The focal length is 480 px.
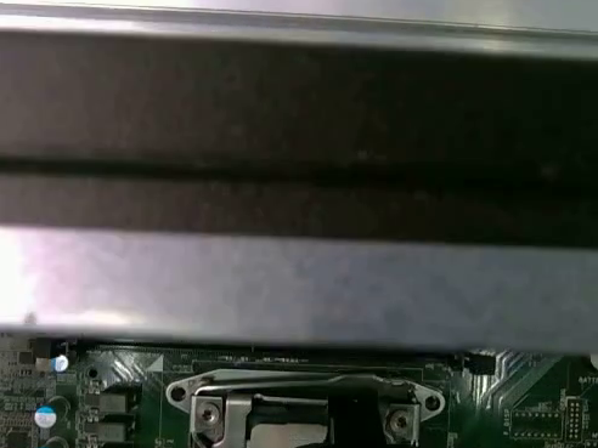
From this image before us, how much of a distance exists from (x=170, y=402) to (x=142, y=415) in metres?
0.011

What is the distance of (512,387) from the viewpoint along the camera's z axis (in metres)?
0.175

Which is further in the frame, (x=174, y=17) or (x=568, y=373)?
(x=174, y=17)

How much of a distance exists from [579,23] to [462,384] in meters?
0.160

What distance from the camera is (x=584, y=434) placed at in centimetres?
17.5

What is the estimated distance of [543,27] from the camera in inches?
7.94

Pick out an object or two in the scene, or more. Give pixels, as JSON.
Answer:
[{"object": "case wall", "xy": [328, 288]}]

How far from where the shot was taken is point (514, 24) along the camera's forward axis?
20.2cm

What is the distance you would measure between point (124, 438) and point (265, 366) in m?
0.056

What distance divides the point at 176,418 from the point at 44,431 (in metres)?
0.048

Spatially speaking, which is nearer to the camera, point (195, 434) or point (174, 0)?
point (195, 434)

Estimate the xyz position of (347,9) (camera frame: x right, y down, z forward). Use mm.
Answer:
(20, -91, 204)

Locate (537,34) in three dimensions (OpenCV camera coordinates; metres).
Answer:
(0.103, -0.082, 0.202)

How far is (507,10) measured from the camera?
0.202 meters

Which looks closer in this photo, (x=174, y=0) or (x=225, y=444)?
(x=225, y=444)

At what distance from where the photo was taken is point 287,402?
0.173m

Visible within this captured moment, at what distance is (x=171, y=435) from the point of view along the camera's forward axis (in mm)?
178

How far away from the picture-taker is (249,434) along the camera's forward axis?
0.173 m
